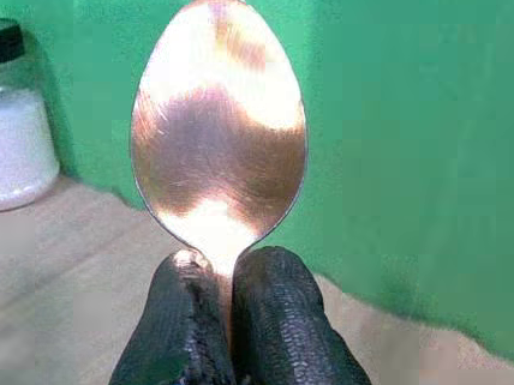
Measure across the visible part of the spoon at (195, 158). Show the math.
Actual size ≈ 4.0 cm
Edges: (132, 132), (294, 199)
Size in the image = √((294 - 132)² + (199 - 132)²) = 175 px
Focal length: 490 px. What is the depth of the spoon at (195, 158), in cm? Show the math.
Depth = focal length × actual size / size in the image = 490 × 4.0 / 175 = 11.2 cm
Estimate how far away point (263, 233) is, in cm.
10.7
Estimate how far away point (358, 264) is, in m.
0.286
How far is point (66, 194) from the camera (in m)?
0.463
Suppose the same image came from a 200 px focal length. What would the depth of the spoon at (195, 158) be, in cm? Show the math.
Depth = focal length × actual size / size in the image = 200 × 4.0 / 175 = 4.6 cm
